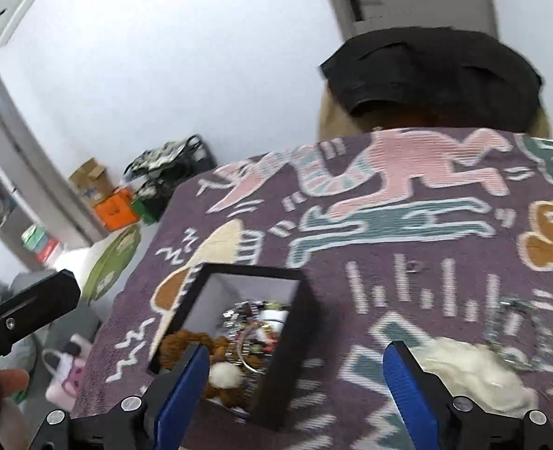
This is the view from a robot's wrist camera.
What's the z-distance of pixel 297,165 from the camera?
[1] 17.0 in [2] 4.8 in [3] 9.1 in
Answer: 1
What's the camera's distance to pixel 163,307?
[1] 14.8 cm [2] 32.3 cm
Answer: 2
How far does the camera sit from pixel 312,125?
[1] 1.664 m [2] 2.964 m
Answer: 1
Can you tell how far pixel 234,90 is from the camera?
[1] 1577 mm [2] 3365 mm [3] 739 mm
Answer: 1
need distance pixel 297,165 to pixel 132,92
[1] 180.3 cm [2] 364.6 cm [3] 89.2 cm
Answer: 1
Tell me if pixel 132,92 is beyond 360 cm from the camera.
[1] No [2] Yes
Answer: 1
